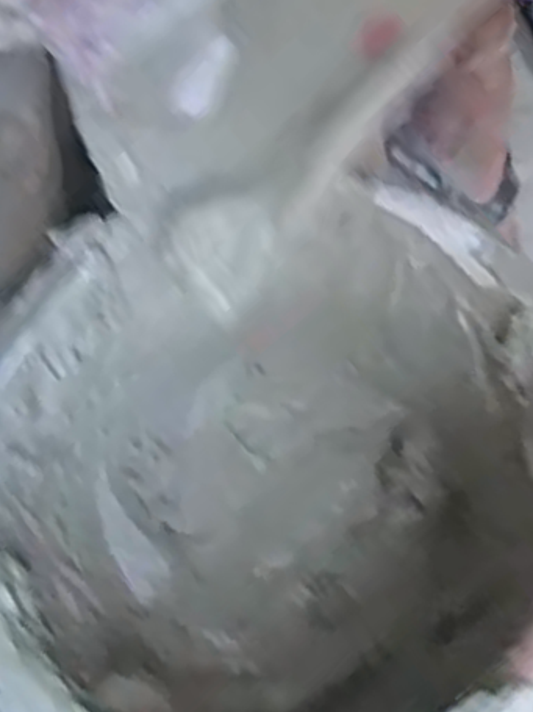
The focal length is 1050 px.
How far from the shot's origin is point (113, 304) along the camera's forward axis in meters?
0.46

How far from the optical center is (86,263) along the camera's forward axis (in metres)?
0.43

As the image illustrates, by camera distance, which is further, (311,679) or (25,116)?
(25,116)

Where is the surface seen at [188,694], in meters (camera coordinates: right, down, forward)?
(-0.037, 0.152, 0.501)

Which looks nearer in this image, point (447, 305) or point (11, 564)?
point (11, 564)

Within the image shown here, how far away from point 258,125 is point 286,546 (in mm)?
291

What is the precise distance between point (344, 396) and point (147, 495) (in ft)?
0.37

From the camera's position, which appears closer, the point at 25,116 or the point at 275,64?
the point at 275,64

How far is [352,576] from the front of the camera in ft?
1.77

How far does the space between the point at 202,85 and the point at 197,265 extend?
54 millimetres

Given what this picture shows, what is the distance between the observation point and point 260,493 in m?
0.56

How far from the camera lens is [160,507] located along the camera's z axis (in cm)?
53.8

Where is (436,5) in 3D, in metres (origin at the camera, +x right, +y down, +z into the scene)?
(0.048, -0.097, 0.287)

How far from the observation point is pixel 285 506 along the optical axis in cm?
55.5

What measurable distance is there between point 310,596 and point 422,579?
2.17 inches

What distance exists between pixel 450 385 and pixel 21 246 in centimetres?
25.1

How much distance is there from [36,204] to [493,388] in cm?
28.3

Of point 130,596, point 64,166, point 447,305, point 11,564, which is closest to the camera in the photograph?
point 11,564

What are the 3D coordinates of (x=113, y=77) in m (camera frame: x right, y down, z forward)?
(-0.048, -0.087, 0.319)

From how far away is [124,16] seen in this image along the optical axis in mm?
316

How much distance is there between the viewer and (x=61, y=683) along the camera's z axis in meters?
0.38

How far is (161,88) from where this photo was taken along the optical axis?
0.31m

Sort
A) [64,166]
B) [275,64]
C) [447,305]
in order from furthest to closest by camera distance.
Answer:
1. [64,166]
2. [447,305]
3. [275,64]
